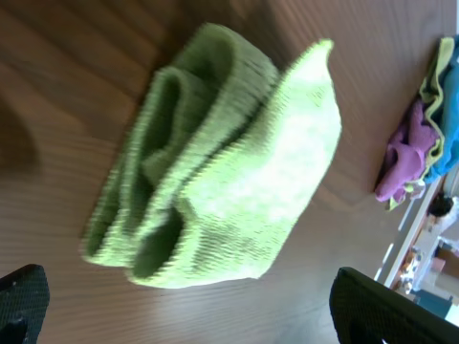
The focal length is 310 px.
lateral/vertical alignment correction for the cloth near (227, 172)
Measure in millimetres.
=> right by 18 mm and up by 13 mm
